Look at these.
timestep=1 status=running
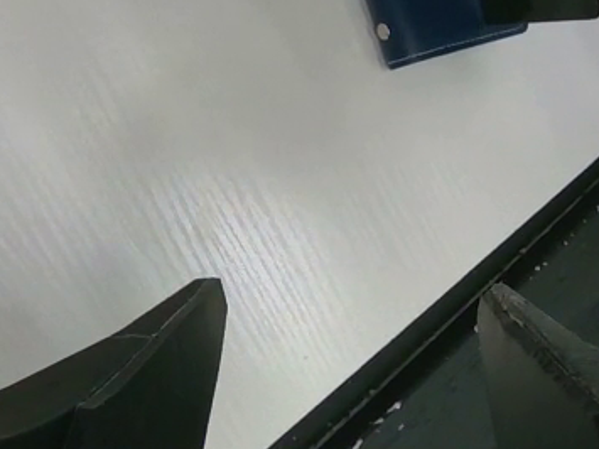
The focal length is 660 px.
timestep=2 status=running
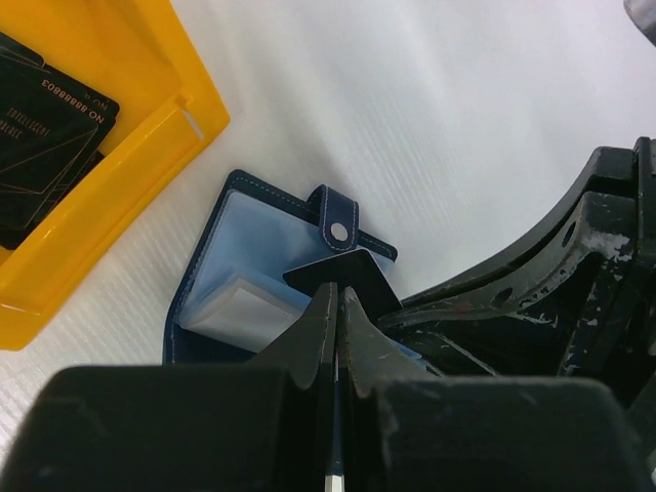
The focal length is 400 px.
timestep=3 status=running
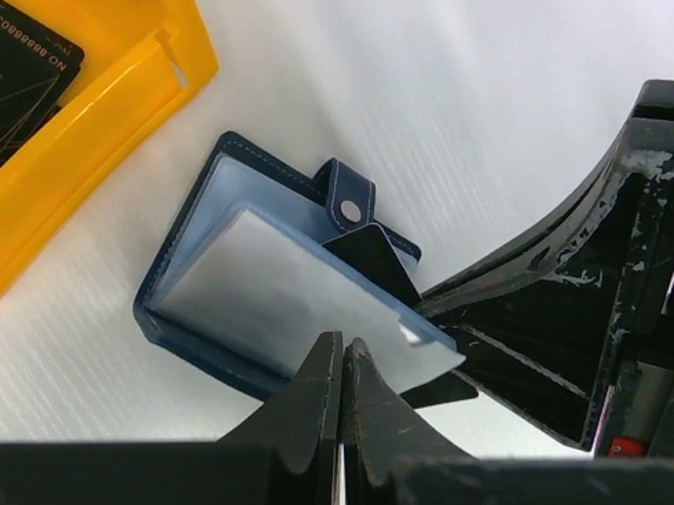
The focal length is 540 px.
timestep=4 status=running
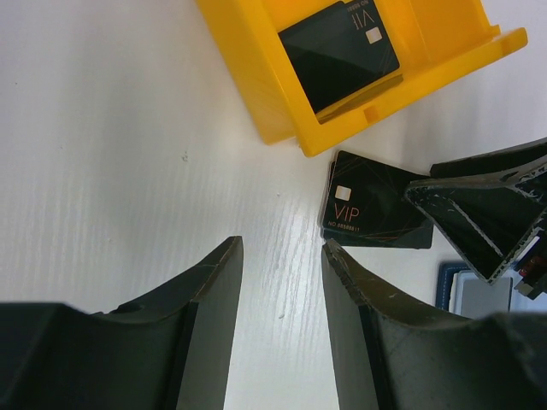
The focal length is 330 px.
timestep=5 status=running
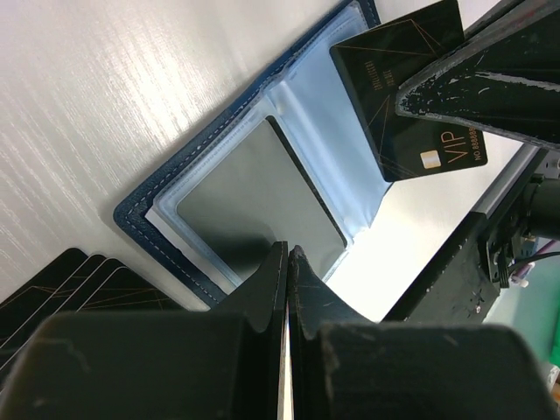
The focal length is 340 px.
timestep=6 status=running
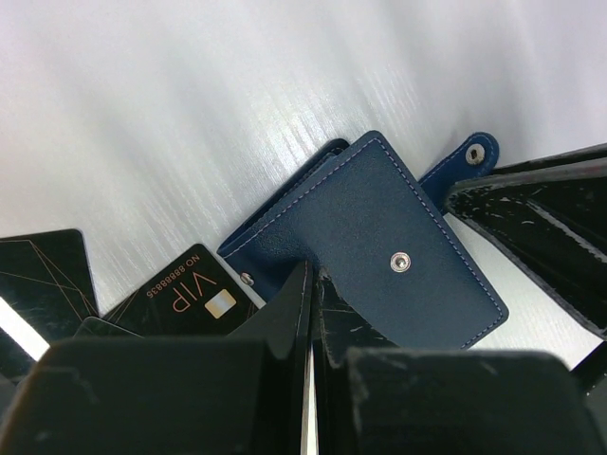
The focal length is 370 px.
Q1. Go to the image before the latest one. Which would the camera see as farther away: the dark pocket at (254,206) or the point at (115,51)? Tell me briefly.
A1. The dark pocket at (254,206), by depth.

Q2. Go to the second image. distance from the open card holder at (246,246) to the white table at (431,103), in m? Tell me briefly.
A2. Roughly 0.146 meters.

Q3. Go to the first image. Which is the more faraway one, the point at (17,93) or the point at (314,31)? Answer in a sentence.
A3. The point at (314,31) is more distant.

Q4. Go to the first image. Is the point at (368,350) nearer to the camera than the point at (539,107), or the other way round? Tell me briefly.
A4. The point at (368,350), it seems.

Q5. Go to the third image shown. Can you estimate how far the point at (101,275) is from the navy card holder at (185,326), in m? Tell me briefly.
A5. 0.039 meters

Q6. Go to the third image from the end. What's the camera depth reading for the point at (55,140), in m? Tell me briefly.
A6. 0.174 meters or so.

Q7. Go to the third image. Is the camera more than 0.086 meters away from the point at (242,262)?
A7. yes

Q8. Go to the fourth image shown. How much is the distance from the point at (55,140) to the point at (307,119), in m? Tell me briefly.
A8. Close to 0.134 meters.

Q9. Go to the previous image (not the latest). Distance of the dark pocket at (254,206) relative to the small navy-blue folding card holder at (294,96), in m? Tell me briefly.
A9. About 0.052 meters apart.

